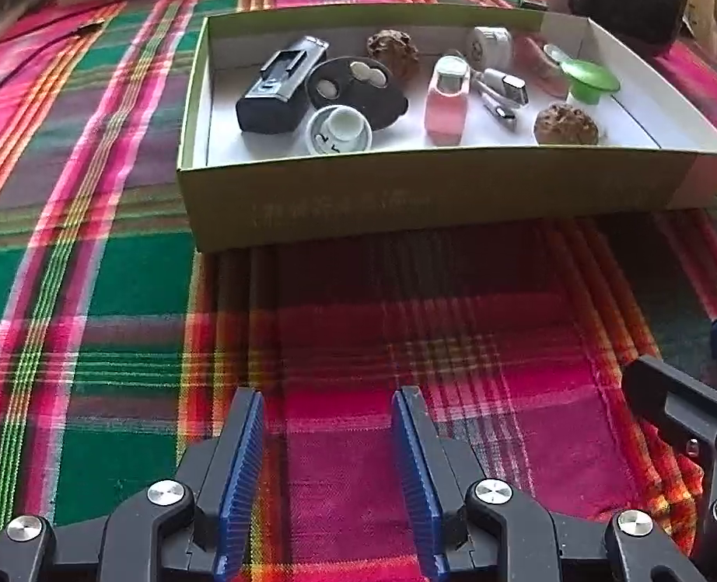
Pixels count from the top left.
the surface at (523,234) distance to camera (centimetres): 17.6
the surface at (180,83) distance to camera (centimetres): 23.9
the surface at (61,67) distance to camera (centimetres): 26.0
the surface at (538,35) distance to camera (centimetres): 25.6
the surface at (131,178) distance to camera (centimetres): 18.7
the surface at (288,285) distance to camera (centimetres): 15.6
